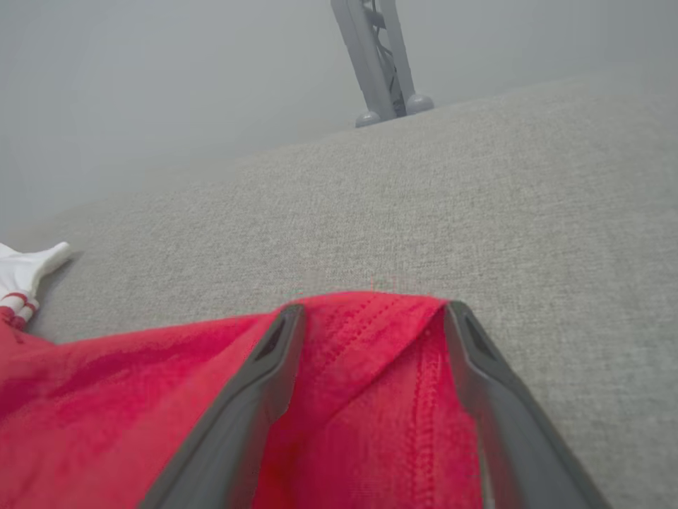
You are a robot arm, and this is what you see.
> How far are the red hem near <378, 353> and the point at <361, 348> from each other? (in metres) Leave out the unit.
0.006
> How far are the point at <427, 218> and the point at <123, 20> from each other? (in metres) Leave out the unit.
0.566
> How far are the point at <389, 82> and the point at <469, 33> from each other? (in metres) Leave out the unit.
0.118
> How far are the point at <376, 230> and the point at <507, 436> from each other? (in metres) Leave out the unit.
0.111
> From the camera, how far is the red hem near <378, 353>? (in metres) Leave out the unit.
0.105
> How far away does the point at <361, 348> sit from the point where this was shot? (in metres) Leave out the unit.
0.107
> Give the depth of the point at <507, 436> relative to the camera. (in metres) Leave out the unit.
0.062
